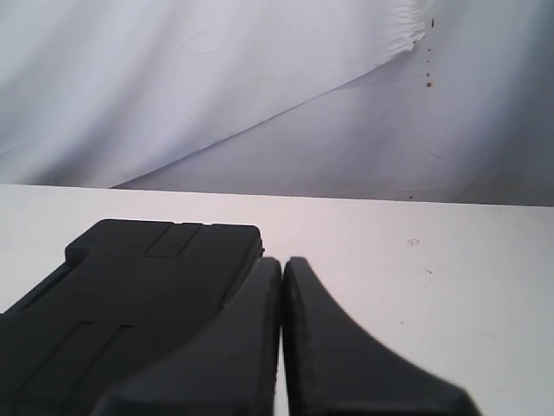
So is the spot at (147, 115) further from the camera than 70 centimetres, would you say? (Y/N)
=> Y.
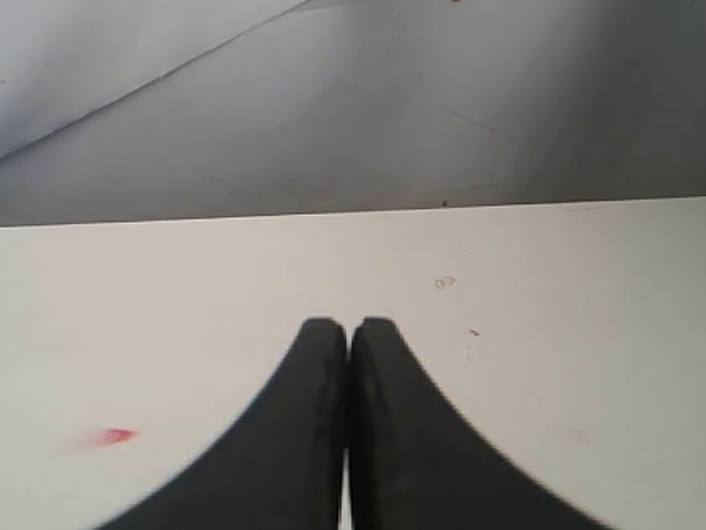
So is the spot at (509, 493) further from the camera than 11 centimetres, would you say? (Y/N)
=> N.
